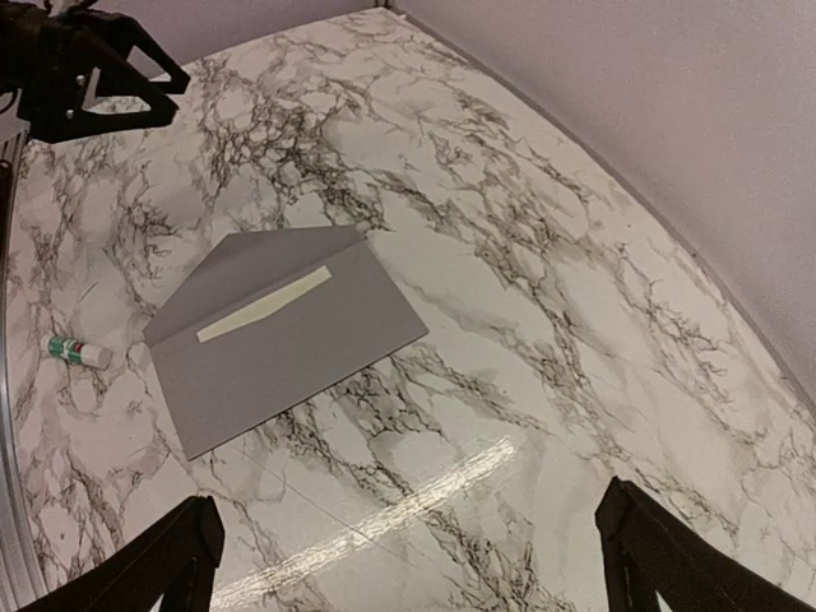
Tell me the sideways offset of the envelope seen at column 284, row 311 relative to the end effector. Use cm.
9.5 to the left
Depth to the envelope seen at column 284, row 311, please. Use cm.
36.6
